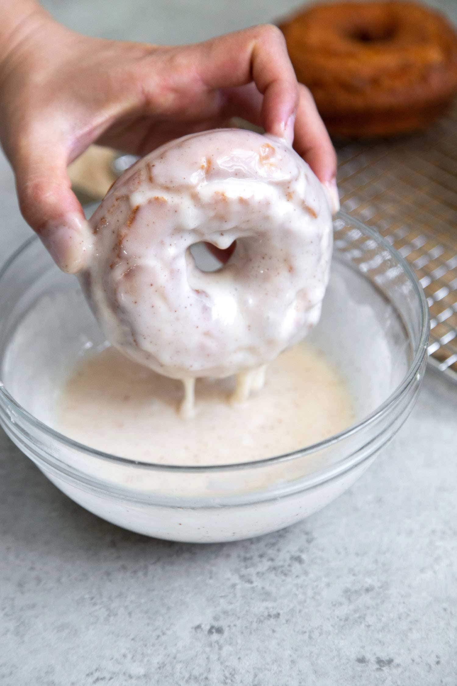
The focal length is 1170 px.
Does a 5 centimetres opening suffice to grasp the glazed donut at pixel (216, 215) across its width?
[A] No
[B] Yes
A
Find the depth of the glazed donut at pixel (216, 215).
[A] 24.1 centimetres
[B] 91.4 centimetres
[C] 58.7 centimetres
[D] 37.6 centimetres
D
